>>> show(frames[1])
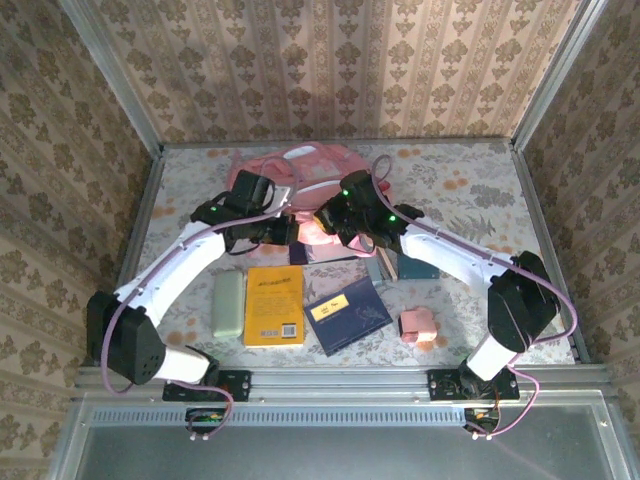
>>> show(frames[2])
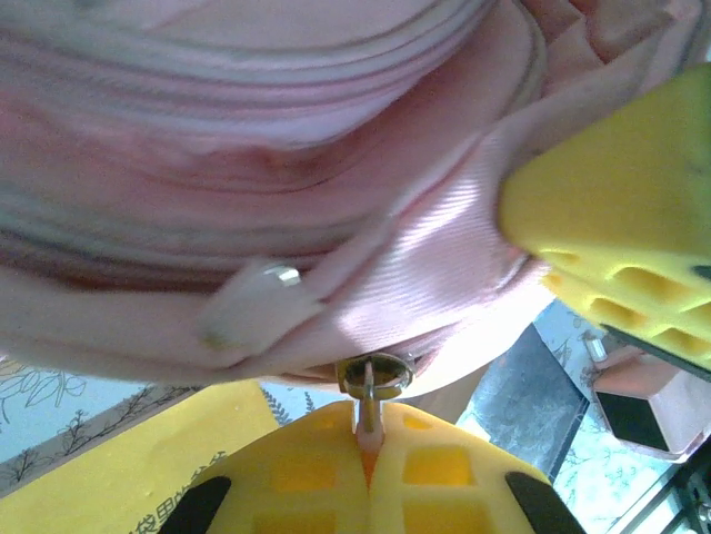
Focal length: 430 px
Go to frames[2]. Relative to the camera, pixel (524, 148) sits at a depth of 9 cm.
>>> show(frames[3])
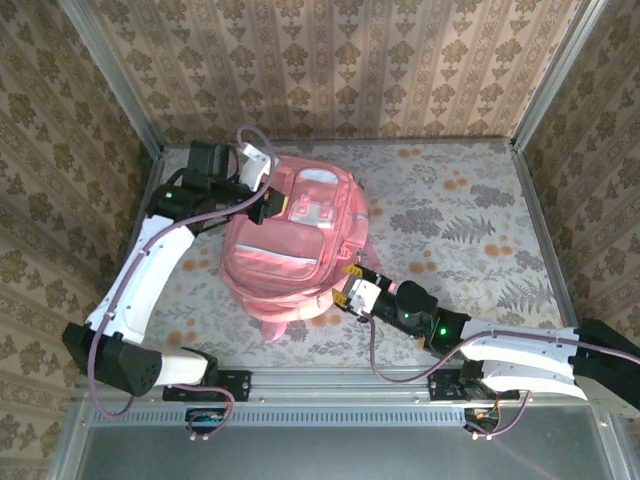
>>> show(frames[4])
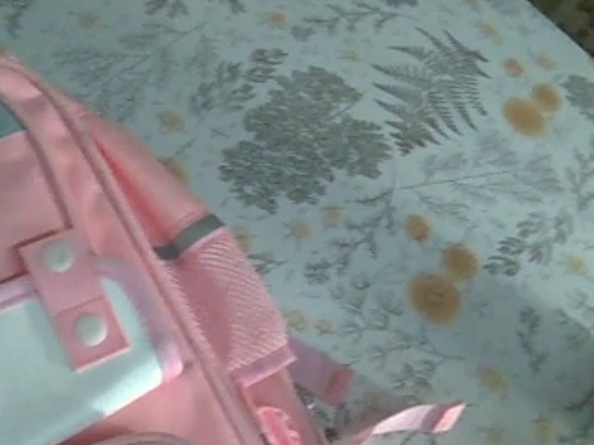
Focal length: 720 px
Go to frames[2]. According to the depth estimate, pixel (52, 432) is 21 cm from the camera.
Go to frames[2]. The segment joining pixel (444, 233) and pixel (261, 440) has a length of 5 cm.
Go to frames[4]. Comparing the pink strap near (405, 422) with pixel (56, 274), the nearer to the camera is pixel (56, 274).
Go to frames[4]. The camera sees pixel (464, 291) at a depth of 52 cm.
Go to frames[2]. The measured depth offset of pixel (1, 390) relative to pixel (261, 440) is 13 cm.
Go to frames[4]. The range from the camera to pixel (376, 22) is 64 cm.
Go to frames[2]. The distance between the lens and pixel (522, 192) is 8 cm.
